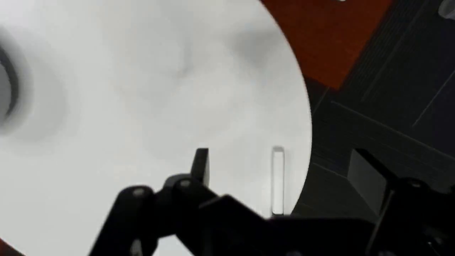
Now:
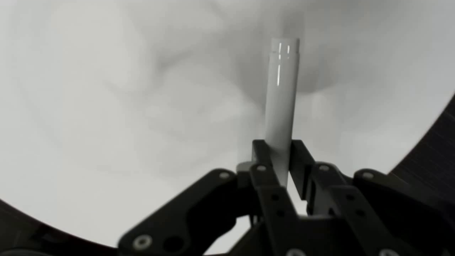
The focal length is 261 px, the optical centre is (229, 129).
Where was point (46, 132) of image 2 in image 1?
[81, 223]
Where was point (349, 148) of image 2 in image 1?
[262, 203]
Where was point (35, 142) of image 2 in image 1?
[74, 230]
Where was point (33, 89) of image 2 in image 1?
[72, 200]
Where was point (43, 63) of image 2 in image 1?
[77, 185]
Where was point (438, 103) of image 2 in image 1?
[300, 172]
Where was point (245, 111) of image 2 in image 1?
hidden
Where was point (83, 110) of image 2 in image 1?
[103, 207]
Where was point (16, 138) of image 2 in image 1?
[61, 230]
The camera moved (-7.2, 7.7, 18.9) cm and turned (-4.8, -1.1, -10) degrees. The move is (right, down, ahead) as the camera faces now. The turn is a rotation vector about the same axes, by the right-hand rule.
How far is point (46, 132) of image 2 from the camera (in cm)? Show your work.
Same point in image 1: (81, 223)
Lens distortion: small
With the camera's turn undone = (81, 223) rotated by (4.8, 1.1, 10) degrees = (79, 173)
Disparity in y = 173 − 132 = 41 px
Pixels from centre = 173 − 129 = 44 px
Depth = (focal length × move down − pixels from centre × move ahead) / disparity = (261 × 7.7 − 44 × 18.9) / 41 = (2009.7 − 831.6) / 41 = 1178.1 / 41 = 28.7 cm
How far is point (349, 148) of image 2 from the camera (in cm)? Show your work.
Same point in image 1: (262, 203)
Lens distortion: small
With the camera's turn undone = (262, 203) rotated by (4.8, 1.1, 10) degrees = (255, 185)
Disparity in x = 255 − 349 = -94 px
Pixels from centre = 255 − 229 = 26 px
Depth = (focal length × move right − pixels from centre × move ahead) / disparity = (261 × (-7.2) − 26 × 18.9) / (-94) = (-1879.2 − 491.4) / (-94) = -2370.6 / (-94) = 25.2 cm
